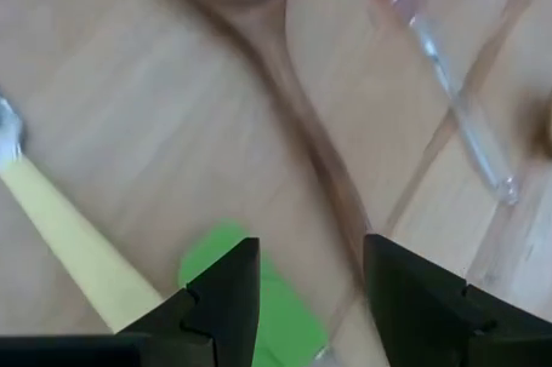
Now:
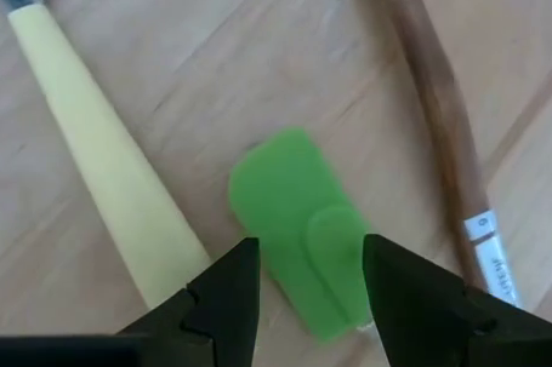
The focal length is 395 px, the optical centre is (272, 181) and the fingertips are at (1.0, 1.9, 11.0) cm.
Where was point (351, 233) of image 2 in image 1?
[282, 302]
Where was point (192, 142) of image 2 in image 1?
[150, 234]
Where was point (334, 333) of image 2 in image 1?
out of view
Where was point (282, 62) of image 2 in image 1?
[214, 168]
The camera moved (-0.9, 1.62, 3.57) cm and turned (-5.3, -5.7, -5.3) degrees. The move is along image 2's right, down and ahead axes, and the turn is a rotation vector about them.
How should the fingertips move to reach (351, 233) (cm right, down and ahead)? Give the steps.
Same point in image 1: (282, 302)
Lens distortion: small
Corrected for the turn = (282, 302) rotated by (5.3, 5.7, 5.3) degrees = (311, 266)
Shift in x = 311 - 351 = -40 px
Pixels from centre = 311 - 272 = 39 px
Depth = (focal length * move right - pixels from centre * move ahead) / shift = (395 * (-0.9) - 39 * 3.57) / (-40) = (-355.5 - 139.23) / (-40) = -494.73 / (-40) = 12.4 cm
Right of the camera = (x - centre x) * depth / focal length = (351 - 272) * 12.4 / 395 = 2.5 cm
Down from the camera = (y - centre y) * depth / focal length = (233 - 181) * 12.4 / 395 = 1.6 cm
Offset = (right, down, depth) - fingertips = (2.5, 1.6, 12.4) - (1.0, 1.9, 11.0) = (1.5, -0.3, 1.4) cm
Between the fingers? maybe
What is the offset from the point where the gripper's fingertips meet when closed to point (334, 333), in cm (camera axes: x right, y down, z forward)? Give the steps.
Same point in image 1: out of view, so can't triangulate
Depth ≈ 11.8 cm
Right of the camera = (x - centre x) * depth / focal length = (334 - 272) * 11.8 / 395 = 1.9 cm
Down from the camera = (y - centre y) * depth / focal length = (333 - 181) * 11.8 / 395 = 4.5 cm
Offset = (right, down, depth) - fingertips = (1.9, 4.5, 11.8) - (1.0, 1.9, 11.0) = (0.9, 2.6, 0.8) cm
Between the fingers? no
